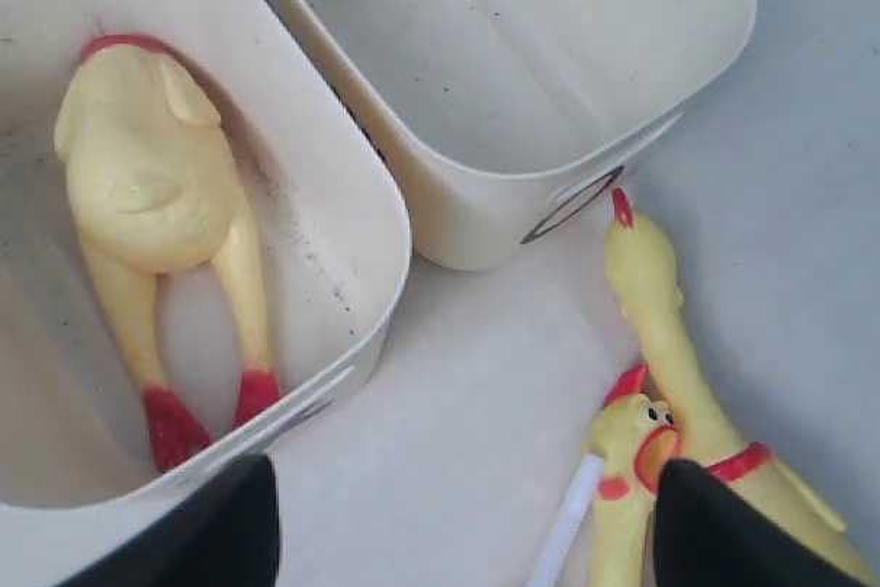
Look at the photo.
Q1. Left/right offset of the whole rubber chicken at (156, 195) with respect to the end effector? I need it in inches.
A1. left 5.6 inches

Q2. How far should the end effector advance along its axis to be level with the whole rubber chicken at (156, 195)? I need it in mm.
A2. about 226 millimeters

